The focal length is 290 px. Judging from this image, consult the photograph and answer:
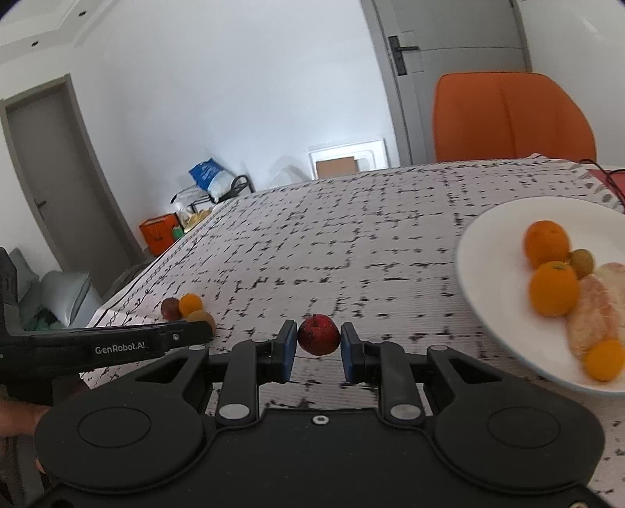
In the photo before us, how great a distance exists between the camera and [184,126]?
180.1cm

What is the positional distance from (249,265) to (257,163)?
171.0cm

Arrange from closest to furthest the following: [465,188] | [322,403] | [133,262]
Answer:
[322,403], [465,188], [133,262]

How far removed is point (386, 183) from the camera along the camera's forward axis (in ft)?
1.420

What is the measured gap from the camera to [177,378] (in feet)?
0.221

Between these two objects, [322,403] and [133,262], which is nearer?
[322,403]

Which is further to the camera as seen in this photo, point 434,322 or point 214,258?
point 214,258

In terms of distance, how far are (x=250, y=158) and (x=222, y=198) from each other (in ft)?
1.096

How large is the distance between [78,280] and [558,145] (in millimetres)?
2088

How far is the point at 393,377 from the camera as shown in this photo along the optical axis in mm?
73

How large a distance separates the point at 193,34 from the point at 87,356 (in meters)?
2.124

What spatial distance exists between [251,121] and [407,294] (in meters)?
1.811

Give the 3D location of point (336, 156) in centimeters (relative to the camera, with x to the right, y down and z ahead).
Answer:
(8.7, -61.5, 168.2)

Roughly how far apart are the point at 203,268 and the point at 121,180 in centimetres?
267.6

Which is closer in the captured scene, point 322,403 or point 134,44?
point 322,403

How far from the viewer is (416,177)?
422 mm

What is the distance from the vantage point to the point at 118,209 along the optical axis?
2262 millimetres

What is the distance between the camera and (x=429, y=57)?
1.210 m

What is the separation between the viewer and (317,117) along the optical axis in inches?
62.69

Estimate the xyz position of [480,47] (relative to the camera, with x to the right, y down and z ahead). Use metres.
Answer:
(0.854, -1.135, 1.084)

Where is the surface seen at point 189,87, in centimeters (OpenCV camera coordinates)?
(-91.7, -118.7, 161.5)

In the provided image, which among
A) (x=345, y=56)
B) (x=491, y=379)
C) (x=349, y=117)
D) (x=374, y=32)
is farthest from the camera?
(x=349, y=117)

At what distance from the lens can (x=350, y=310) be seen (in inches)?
8.94
